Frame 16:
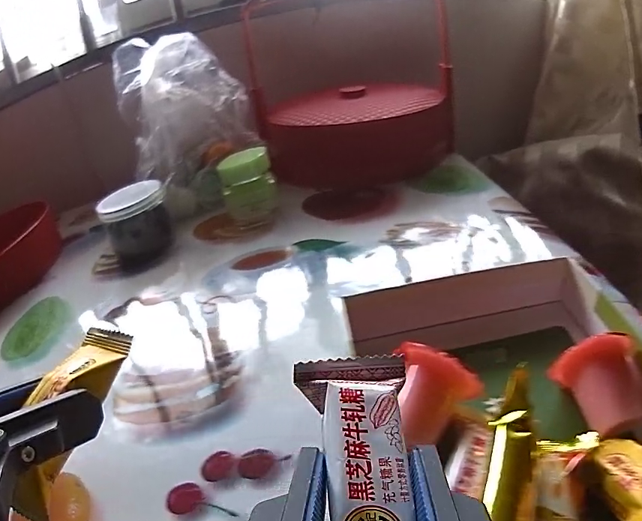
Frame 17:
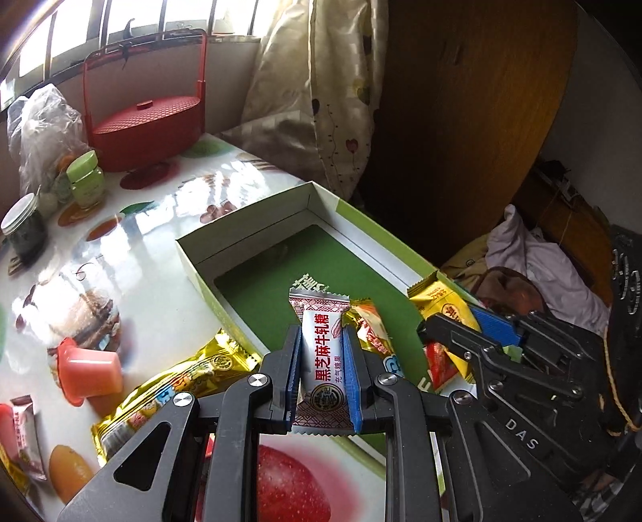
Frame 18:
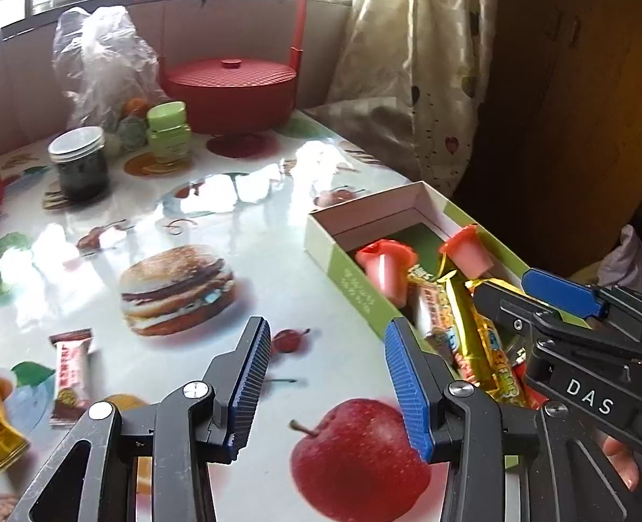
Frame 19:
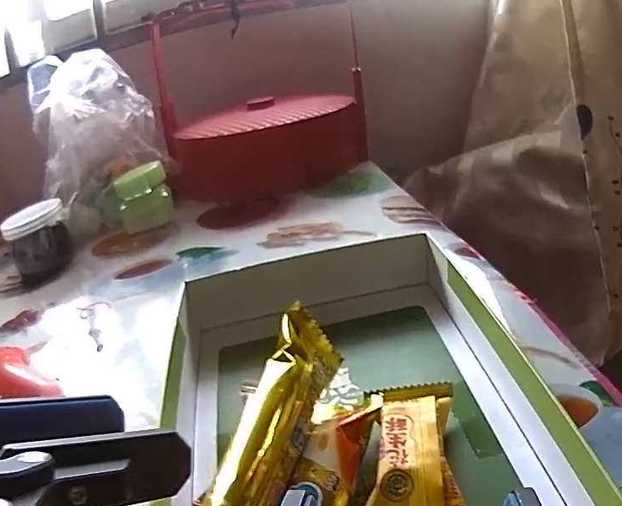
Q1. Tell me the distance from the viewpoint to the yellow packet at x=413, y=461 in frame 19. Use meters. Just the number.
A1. 0.167

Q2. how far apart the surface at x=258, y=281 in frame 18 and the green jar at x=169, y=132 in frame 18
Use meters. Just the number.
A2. 0.228

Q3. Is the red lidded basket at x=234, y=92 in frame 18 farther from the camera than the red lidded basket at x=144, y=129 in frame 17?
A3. Yes

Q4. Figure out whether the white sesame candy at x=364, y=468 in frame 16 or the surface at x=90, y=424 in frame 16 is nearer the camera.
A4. white sesame candy at x=364, y=468 in frame 16

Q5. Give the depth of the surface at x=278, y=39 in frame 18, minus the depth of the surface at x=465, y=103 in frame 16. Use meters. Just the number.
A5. -0.103

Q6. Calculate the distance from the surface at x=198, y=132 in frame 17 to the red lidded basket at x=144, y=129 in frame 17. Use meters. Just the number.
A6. 0.125

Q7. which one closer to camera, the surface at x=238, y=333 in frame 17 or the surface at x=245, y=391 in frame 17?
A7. surface at x=245, y=391 in frame 17

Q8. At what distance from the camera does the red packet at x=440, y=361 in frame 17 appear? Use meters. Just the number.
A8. 0.159

